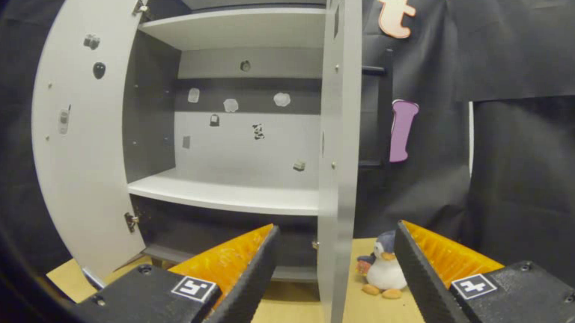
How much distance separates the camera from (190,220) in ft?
2.400

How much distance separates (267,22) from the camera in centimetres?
44.0

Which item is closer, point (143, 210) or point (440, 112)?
point (143, 210)

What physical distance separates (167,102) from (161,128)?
0.094 m

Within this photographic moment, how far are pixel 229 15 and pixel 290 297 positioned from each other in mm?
829

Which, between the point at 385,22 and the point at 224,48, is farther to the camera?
the point at 385,22

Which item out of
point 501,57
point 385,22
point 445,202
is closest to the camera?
point 501,57

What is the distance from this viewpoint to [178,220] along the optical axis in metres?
0.723

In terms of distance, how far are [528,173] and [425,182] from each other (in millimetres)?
487

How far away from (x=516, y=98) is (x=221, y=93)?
0.970 m

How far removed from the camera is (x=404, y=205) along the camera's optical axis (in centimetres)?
98.5

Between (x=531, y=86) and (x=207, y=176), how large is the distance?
109.5 cm

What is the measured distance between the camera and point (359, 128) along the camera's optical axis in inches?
7.04

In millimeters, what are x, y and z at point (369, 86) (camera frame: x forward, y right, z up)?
(860, 322, 339)

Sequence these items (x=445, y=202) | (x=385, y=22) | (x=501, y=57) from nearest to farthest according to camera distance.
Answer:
(x=501, y=57) → (x=385, y=22) → (x=445, y=202)

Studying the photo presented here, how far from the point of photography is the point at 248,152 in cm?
70.8

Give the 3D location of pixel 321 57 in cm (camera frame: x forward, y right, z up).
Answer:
(62.0, 9.0, 34.1)

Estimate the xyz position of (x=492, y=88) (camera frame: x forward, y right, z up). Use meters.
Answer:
(0.586, 0.736, 0.283)

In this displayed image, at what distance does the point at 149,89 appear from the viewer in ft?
1.809

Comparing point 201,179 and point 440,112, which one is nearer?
point 201,179

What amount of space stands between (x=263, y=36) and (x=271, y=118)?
10.45 inches

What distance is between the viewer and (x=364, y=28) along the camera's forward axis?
80.9 cm

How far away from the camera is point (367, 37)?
2.687 ft
